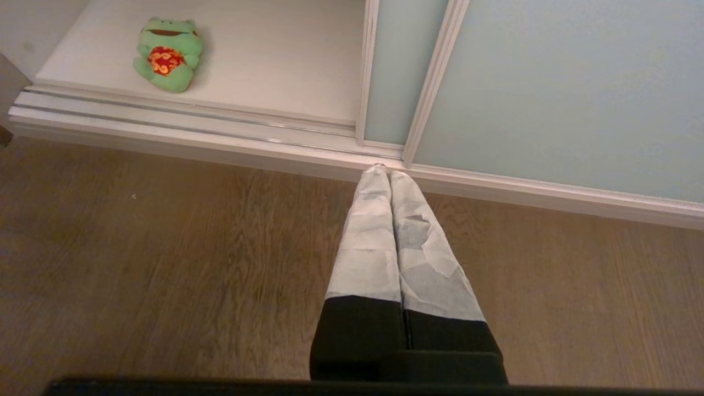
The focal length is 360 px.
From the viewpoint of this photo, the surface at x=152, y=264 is 68.1 centimetres away.
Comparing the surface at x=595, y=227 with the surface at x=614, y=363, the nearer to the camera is the surface at x=614, y=363.
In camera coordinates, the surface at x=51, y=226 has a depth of 70.1 centimetres.
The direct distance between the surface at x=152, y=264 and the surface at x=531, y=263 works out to 76.2 centimetres.
